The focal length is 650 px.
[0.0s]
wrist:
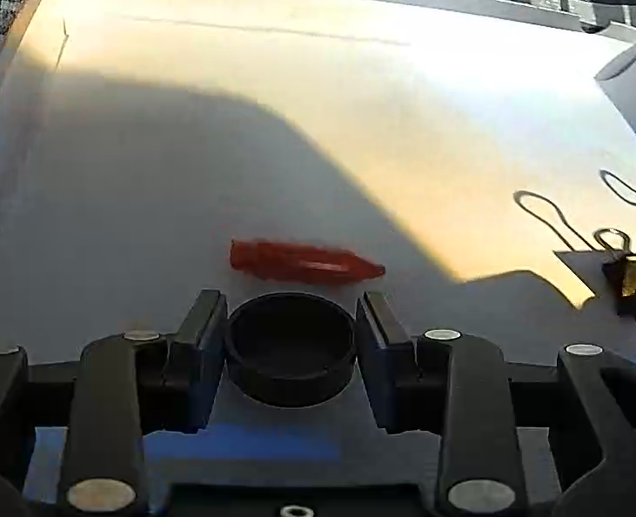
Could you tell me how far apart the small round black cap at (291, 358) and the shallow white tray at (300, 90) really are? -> 13 centimeters.
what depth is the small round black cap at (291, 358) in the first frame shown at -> 17 centimeters.
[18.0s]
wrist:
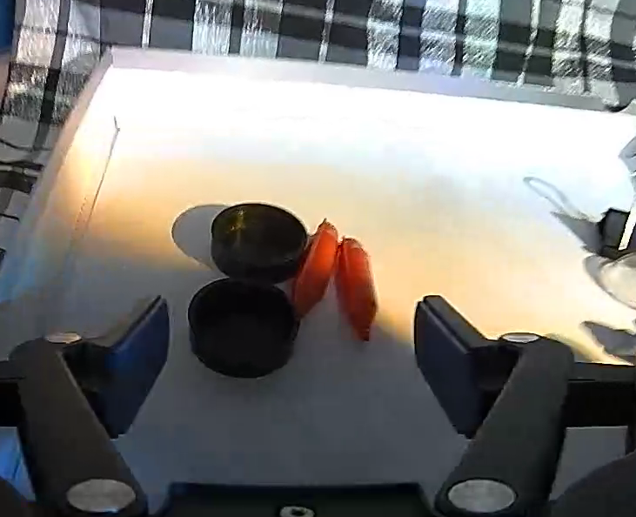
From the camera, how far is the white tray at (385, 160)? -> 29 centimeters.
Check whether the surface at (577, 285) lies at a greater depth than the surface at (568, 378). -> Yes.
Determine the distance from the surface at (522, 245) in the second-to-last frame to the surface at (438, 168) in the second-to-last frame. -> 4 centimeters.
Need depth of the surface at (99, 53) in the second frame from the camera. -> 29 centimeters.
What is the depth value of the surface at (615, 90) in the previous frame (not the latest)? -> 31 centimeters.
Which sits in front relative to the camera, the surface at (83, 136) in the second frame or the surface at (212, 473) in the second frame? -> The surface at (212, 473) in the second frame.
